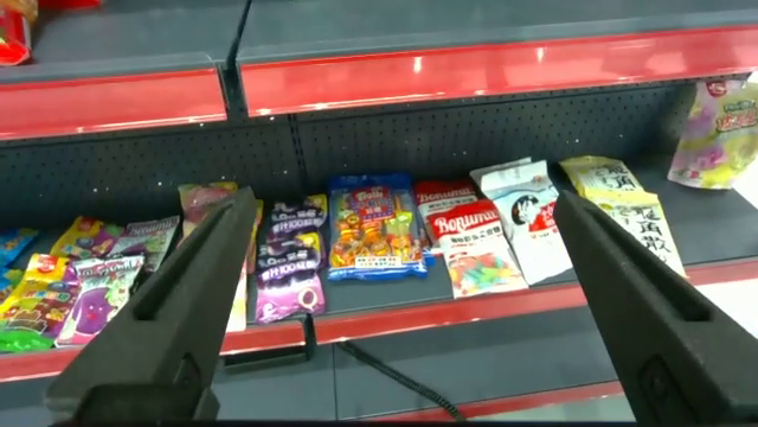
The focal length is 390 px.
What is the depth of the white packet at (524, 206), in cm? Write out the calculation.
Actual size ≈ 21.1 cm
Edges: (509, 167), (552, 275)
Size in pixels = √((552 − 509)² + (275 − 167)²) = 116 px
Distance = focal length × actual size ÷ size in pixels = 390 × 21.1 ÷ 116 = 70.9 cm
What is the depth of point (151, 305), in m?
0.079
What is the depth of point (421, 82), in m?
0.318
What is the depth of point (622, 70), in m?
0.335
